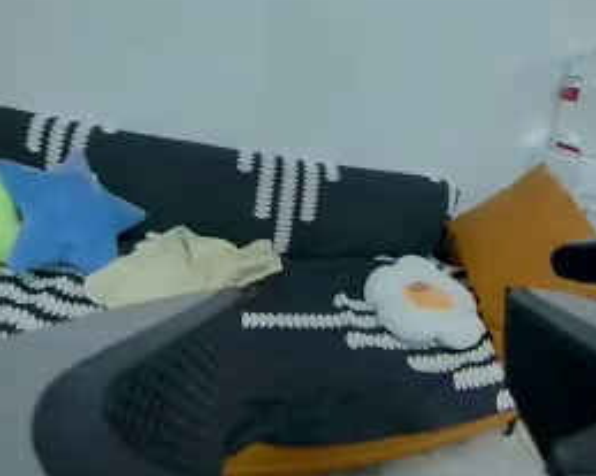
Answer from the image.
what's the real distance the spot at pixel (208, 148) to the spot at pixel (95, 35)
Round it. Tell me briefly. approx 44 cm
Give an estimate of the distance between the spot at pixel (203, 359) and the spot at pixel (97, 54). Round it. Tell me briefly. ~102 cm
What depth does the camera see the spot at pixel (208, 148) at? Round it. Tell me briefly. 95 cm from the camera.
Estimate the camera's range to the spot at pixel (72, 72). Round it. Answer in a sentence. It's about 82 cm away.
How far from the camera would you say the spot at pixel (203, 359) is? Round it. Answer in a sentence. It's roughly 9 cm from the lens.
How far off is the spot at pixel (192, 40) from whoever took this picture? Round it. Answer in a sentence. The spot at pixel (192, 40) sits about 83 cm away.
Give me the range from the camera to the spot at pixel (362, 79). Round it. Tell me briefly. Maybe 95 cm.
Report the depth value at the spot at pixel (95, 35). Round it. Tell me briefly. 78 cm from the camera.
